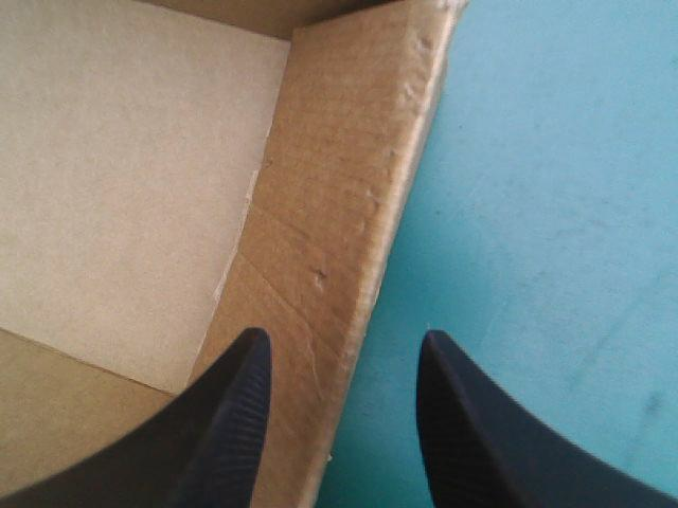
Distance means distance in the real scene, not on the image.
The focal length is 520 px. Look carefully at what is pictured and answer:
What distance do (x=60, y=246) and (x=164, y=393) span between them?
8.7cm

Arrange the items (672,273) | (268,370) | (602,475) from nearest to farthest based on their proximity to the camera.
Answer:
(602,475), (268,370), (672,273)

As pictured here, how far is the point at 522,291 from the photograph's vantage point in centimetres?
22.9

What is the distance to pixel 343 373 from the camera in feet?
0.425

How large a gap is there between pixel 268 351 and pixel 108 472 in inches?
1.98

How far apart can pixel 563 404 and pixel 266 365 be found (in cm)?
16.7

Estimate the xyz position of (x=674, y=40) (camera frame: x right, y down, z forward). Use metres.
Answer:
(0.140, -0.079, 0.219)

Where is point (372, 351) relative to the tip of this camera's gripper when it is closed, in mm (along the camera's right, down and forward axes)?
(14, 24, 117)

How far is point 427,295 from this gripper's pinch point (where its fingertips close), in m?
0.119

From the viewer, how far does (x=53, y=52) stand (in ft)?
0.834

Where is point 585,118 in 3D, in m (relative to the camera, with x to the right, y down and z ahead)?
(0.105, -0.047, 0.225)

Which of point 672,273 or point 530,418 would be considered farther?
point 672,273

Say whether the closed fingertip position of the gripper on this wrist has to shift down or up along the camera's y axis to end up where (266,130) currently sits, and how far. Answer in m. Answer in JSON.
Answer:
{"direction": "up", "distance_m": 0.077}

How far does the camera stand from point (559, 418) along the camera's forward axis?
0.745ft

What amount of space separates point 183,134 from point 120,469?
7.90 inches

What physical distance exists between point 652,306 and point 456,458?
173mm

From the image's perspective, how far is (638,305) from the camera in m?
0.222

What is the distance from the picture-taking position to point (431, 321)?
9.25 inches

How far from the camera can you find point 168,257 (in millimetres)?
250

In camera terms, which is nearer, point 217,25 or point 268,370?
point 268,370

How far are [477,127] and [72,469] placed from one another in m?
0.205

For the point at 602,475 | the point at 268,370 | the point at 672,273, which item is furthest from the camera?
the point at 672,273

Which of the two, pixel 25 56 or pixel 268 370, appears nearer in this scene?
pixel 268 370

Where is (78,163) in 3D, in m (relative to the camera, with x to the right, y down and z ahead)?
(-0.125, -0.032, 0.254)

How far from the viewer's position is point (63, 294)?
25.6 cm

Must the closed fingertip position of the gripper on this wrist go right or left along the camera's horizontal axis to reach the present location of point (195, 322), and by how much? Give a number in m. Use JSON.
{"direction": "left", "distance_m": 0.069}

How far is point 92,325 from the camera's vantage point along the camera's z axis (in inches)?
10.01
